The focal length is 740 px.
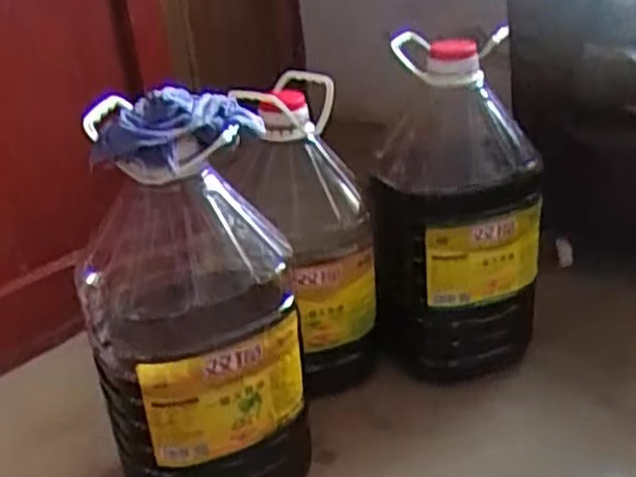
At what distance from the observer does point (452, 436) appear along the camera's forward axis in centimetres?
108.4

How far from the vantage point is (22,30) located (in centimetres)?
107.4

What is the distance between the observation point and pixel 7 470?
1055mm

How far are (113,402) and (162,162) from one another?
11.87 inches

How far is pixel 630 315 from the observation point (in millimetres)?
1434

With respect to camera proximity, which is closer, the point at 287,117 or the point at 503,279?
the point at 287,117

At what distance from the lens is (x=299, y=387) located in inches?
36.15

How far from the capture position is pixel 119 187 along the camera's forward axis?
877 mm

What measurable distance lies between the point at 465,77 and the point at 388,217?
0.226m

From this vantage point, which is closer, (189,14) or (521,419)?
(521,419)

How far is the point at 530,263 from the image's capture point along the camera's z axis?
3.680 ft

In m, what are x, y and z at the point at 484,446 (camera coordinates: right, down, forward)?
(0.242, 0.303, 1.075)

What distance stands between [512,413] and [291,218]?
0.455 m

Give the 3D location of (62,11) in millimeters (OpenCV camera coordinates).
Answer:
(-358, -318, 1038)

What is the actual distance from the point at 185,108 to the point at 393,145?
1.718 feet

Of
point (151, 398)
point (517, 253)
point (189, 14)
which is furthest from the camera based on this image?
point (189, 14)

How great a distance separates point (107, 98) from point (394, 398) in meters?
0.656

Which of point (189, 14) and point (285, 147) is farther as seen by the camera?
point (189, 14)

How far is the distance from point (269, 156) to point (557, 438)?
1.966ft

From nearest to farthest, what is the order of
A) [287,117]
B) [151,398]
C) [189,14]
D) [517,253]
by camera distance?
[151,398] < [287,117] < [517,253] < [189,14]

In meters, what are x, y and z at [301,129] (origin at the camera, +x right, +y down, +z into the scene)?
(-0.023, -0.148, 1.010)

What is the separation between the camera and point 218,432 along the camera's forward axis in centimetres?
85.8

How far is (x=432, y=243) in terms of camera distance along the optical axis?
1059mm
